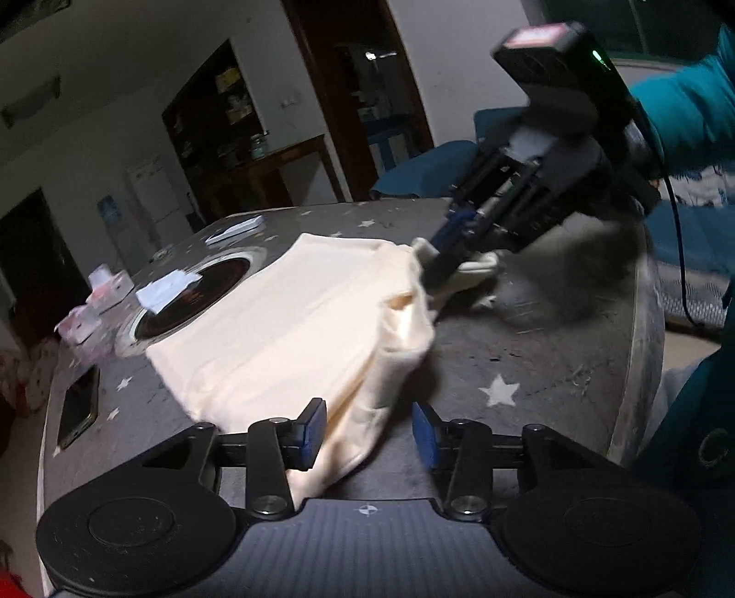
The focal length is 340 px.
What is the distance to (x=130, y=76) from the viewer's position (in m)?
2.717

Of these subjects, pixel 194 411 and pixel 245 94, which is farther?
pixel 245 94

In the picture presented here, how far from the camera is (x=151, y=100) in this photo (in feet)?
11.003

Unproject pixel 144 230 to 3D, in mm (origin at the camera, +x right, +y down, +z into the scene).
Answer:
(-3077, -1267, 3800)

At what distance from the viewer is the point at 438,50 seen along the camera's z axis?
1.455m

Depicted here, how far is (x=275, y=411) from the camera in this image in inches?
8.00

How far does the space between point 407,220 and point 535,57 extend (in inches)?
12.96

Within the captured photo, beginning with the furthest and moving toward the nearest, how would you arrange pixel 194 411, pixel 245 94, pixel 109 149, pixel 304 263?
pixel 109 149, pixel 245 94, pixel 304 263, pixel 194 411

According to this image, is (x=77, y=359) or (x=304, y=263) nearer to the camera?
(x=304, y=263)

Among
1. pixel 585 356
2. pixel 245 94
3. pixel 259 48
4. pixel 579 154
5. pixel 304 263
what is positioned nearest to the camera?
pixel 579 154

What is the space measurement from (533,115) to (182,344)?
0.404 meters

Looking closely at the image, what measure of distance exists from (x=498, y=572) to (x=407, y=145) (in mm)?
3790

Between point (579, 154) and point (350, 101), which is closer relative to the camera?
point (579, 154)

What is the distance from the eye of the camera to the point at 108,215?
340.0cm

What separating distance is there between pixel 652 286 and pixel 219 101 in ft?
13.399

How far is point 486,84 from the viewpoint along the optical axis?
144.7 centimetres

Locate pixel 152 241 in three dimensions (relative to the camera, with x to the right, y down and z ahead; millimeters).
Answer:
(-2962, -1116, 3884)

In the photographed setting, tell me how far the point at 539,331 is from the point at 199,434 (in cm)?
21.2

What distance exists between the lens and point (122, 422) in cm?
27.6

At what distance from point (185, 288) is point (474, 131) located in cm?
180.4

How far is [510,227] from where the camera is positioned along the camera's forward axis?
6.85 inches

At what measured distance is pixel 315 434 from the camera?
112 mm

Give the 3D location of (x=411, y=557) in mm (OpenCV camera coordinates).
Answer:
(7, 38, 46)
